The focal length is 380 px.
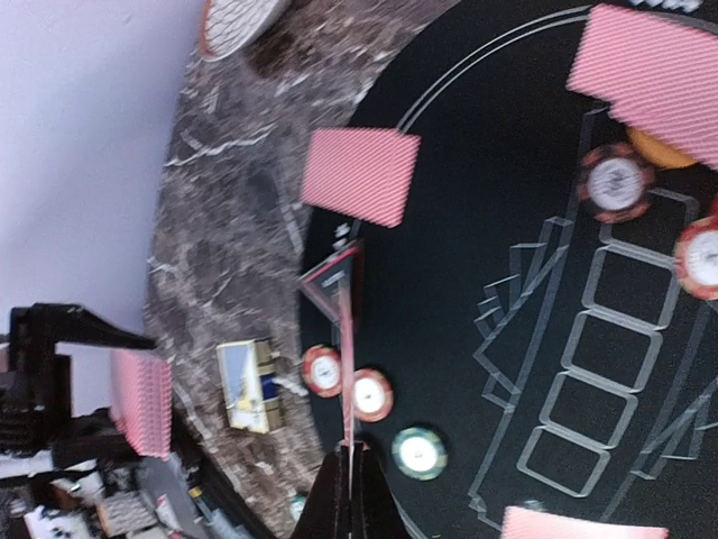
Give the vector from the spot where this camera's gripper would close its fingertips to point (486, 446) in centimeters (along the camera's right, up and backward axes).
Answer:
(8.6, -5.8, -12.0)

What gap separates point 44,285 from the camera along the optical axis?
1.616 ft

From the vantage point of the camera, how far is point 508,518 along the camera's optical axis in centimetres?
19.9

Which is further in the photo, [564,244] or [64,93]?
[64,93]

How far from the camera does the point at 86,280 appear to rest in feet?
1.799

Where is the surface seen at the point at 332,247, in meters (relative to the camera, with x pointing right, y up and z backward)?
(-0.012, 0.018, -0.299)

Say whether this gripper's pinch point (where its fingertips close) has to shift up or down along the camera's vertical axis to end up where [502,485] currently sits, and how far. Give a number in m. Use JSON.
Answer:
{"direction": "down", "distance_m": 0.084}

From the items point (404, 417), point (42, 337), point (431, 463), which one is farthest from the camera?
point (404, 417)

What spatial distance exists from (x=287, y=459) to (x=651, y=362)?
1.060 feet

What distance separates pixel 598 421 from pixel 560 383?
0.106ft

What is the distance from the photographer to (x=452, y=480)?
0.748 feet

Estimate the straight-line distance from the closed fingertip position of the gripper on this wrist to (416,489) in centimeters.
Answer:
19.3

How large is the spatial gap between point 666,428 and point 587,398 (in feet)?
0.167

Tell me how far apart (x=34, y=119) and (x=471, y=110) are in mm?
592

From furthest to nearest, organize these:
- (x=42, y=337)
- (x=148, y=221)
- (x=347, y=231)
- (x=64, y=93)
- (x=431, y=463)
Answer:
(x=148, y=221) → (x=64, y=93) → (x=347, y=231) → (x=431, y=463) → (x=42, y=337)

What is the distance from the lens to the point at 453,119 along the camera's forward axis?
0.229 meters

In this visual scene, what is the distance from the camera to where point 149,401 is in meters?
0.197

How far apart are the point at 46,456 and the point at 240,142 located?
35.2cm

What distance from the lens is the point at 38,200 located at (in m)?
0.453

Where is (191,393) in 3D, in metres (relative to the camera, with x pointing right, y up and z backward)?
(-0.219, -0.171, -0.486)

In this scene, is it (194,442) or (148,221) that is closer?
(194,442)

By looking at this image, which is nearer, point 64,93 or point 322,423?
point 322,423

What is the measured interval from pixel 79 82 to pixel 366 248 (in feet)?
1.741

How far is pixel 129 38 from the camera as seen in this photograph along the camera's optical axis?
46.8 centimetres

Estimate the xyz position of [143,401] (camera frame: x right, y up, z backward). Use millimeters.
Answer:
(-121, -77, -195)

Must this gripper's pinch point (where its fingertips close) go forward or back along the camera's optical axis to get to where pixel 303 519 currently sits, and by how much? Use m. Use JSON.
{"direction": "back", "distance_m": 0.031}

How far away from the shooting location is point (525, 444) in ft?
0.645
